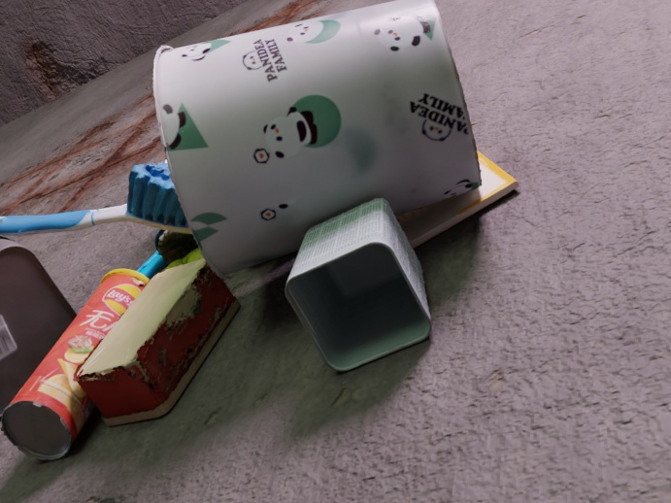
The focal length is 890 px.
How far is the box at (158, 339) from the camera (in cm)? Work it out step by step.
Edges: (216, 275), (102, 417)
True span ≈ 17.3 cm
Apparent span = √((216 − 102)² + (417 − 275)²) = 182 px
Depth = focal length × true span ÷ apparent span = 890 × 17.3 ÷ 182 = 84.6 cm
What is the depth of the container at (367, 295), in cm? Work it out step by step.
Edges: (325, 220), (388, 355)
True span ≈ 12.0 cm
Apparent span = √((388 − 325)² + (355 − 220)²) = 149 px
Depth = focal length × true span ÷ apparent span = 890 × 12.0 ÷ 149 = 71.7 cm
